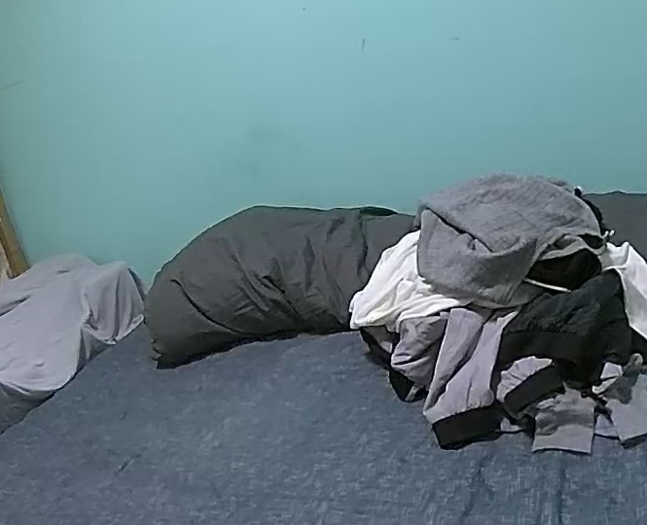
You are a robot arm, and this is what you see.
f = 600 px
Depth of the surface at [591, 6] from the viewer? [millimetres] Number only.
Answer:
1086
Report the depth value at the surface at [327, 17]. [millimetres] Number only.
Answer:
1324
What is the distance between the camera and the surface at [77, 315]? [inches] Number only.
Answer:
55.7
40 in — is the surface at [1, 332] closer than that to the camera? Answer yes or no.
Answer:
no
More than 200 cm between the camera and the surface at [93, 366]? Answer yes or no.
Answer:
no
